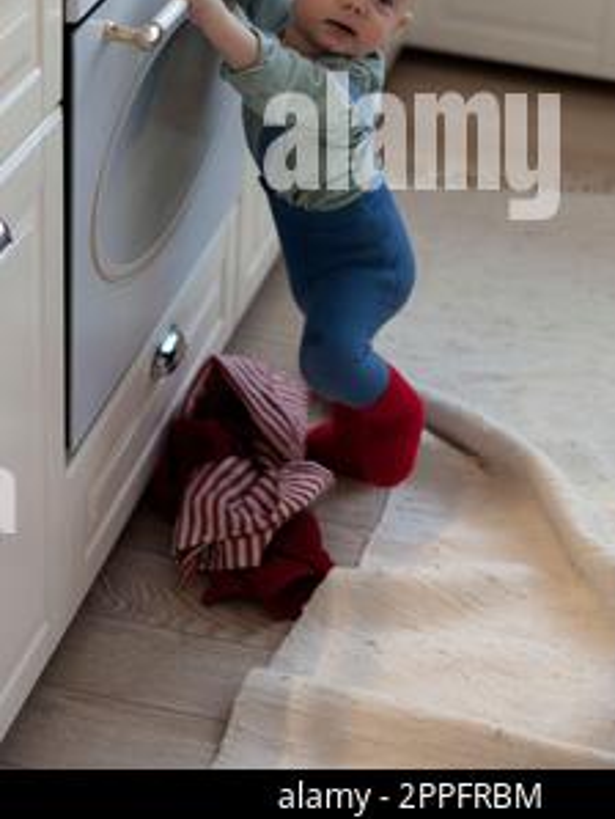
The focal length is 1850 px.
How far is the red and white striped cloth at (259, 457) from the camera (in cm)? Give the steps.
Edges: (248, 358), (248, 571)
True size ≈ 24.9 cm
Size in pixels = 571 − 358 = 213 px
Distance from the camera = focal length × true size / size in pixels = 1850 × 24.9 / 213 = 216.3 cm
